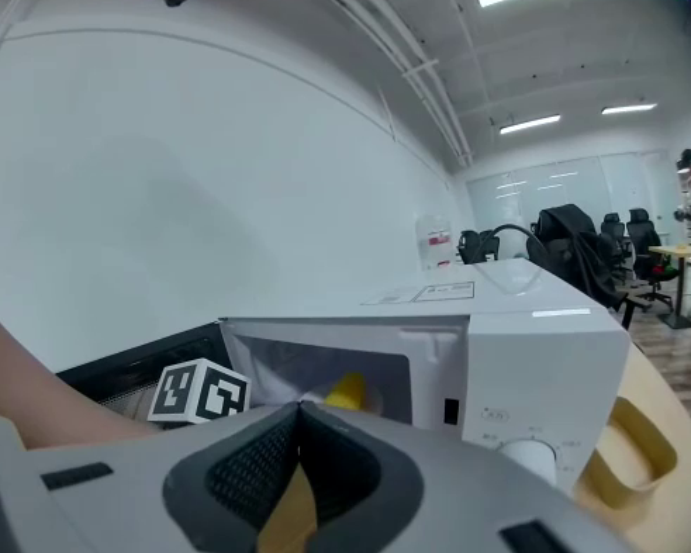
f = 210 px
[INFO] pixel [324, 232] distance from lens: 887mm
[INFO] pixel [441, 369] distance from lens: 129mm
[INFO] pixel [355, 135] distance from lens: 1230mm
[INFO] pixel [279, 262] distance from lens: 687mm
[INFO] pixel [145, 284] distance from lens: 361mm
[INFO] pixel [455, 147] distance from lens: 3303mm
